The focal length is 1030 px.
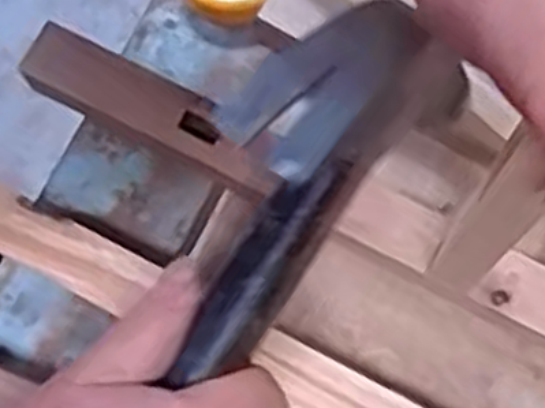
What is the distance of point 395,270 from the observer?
515mm

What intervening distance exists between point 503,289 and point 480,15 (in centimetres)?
26.9

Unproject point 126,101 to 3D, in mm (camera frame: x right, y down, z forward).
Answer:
(-70, -50, 506)

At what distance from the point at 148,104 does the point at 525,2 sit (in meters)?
0.313

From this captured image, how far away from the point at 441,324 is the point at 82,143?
0.695 ft

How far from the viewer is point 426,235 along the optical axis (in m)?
0.482

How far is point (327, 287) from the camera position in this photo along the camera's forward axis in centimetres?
51.6

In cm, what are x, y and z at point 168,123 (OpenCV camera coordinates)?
(-5.0, -3.9, 50.3)

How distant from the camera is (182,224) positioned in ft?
1.782

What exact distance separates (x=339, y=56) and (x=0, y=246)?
27.2 centimetres

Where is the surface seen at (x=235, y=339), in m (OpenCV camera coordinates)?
(-0.011, 0.043, 0.325)

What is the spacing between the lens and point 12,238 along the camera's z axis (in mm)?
503

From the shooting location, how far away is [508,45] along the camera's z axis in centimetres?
21.6

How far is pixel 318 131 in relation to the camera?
0.269 meters

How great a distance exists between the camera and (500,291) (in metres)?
0.469

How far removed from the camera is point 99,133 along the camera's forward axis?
1.817ft

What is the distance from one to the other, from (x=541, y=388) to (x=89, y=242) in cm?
23.3
